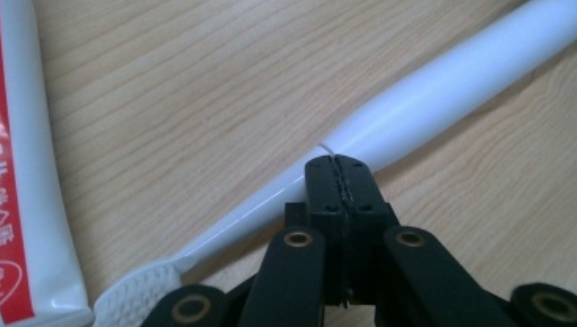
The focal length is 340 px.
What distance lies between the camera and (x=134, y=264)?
112 millimetres

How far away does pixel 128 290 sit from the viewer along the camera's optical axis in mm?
86

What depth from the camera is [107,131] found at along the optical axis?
0.13 meters

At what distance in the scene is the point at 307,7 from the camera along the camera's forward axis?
0.532 feet

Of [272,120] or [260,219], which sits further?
[272,120]

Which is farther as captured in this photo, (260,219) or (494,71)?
(494,71)

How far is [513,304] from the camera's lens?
56mm

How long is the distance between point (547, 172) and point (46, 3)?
228 millimetres

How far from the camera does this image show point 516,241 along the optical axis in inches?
4.61

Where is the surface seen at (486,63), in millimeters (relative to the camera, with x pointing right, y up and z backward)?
(75, 38, -126)

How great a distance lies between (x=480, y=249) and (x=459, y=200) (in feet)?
0.06

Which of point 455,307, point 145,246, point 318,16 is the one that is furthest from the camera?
point 318,16

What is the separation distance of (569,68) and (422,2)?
7.3 centimetres

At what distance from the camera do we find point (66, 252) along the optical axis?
10.2cm

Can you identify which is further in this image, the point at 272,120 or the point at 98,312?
the point at 272,120

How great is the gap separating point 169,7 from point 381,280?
15.2 centimetres

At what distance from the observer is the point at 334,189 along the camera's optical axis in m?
0.08

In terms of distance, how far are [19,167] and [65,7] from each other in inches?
3.74

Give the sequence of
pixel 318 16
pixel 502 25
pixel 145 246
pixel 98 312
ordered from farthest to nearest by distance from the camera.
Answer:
1. pixel 318 16
2. pixel 502 25
3. pixel 145 246
4. pixel 98 312

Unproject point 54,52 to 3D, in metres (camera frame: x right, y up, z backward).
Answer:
(-0.100, 0.047, -0.148)

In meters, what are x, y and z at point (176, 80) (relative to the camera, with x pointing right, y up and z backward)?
(-0.046, 0.034, -0.143)

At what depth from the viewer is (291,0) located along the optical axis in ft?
0.54

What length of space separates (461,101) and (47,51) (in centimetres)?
17.0
